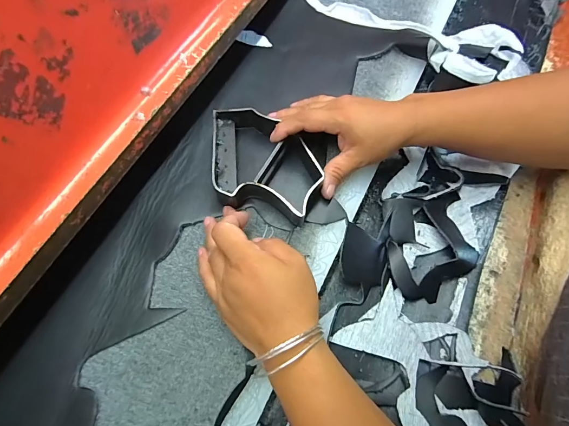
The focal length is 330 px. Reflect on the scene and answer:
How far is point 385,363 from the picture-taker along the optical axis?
320mm

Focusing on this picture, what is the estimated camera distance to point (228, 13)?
0.37 m

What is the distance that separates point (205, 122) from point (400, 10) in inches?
13.42

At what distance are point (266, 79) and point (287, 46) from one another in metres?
0.06

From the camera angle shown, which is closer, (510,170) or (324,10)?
(510,170)

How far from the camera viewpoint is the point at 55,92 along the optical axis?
243 mm

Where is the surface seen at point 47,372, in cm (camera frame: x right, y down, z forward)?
(-20.4, 13.8, 28.4)

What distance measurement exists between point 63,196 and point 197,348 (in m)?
0.17

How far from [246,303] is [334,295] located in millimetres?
124

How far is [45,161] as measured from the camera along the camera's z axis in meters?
0.26

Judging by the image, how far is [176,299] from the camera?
0.31m

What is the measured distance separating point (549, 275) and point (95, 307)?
1.431ft

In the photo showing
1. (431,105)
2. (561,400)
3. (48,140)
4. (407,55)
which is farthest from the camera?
(407,55)

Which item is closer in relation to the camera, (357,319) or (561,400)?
(561,400)

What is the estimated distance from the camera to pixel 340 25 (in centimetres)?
46.9

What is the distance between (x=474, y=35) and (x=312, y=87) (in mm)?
279

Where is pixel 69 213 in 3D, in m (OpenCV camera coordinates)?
(-0.179, 0.000, 0.274)

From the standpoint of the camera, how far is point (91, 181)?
285mm

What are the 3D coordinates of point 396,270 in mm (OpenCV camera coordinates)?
(118, 60, 344)

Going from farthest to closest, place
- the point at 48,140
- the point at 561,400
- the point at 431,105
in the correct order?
the point at 431,105 > the point at 48,140 > the point at 561,400

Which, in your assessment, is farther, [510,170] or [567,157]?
[510,170]

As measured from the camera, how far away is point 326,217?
1.145 ft

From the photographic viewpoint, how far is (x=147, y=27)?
0.960 feet
